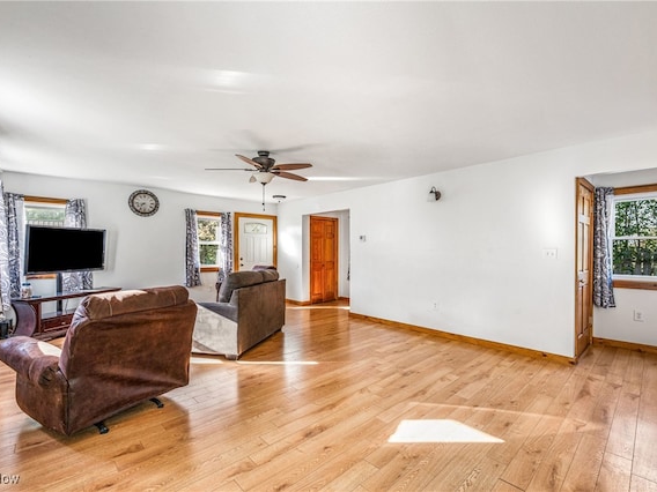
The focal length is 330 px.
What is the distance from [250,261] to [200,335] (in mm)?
3639

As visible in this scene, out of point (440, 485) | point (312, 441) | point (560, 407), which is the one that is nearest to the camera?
point (440, 485)

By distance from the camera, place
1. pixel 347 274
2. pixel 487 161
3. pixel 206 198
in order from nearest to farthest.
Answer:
1. pixel 487 161
2. pixel 206 198
3. pixel 347 274

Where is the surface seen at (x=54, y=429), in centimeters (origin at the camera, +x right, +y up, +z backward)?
(-180, -120, -212)

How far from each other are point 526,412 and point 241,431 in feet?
7.22

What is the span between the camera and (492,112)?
107 inches

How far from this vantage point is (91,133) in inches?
124

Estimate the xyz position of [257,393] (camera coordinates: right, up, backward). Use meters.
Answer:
(-0.64, -1.31, -2.90)

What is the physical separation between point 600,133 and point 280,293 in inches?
165

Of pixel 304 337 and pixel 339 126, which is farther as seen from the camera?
pixel 304 337

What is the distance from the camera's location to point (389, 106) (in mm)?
2595

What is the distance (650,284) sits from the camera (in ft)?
13.4

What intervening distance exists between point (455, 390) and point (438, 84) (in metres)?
2.56

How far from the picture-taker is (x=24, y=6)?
1.49m

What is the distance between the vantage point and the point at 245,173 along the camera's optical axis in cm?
481

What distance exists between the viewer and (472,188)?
4480mm

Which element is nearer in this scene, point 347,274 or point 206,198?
point 206,198

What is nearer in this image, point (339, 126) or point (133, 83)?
point (133, 83)

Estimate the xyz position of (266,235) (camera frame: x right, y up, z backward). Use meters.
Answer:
(-1.50, 0.27, -7.83)

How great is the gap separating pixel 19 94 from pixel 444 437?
12.8 ft

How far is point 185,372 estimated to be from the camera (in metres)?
2.73

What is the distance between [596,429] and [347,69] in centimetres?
304

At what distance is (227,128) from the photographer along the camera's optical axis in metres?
3.03
